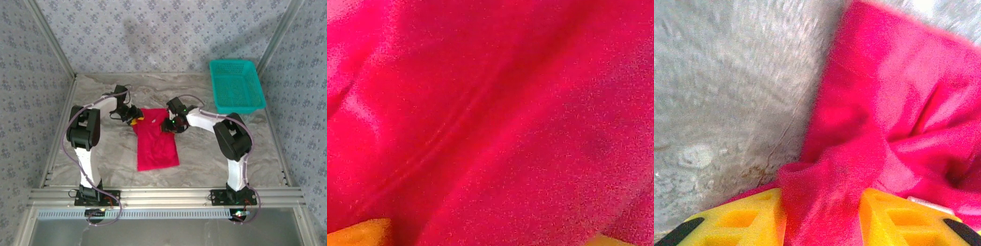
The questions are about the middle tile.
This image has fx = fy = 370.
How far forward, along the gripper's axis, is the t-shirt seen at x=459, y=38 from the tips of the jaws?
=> Roughly 9 mm.
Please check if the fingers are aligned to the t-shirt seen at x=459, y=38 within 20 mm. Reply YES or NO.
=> NO.
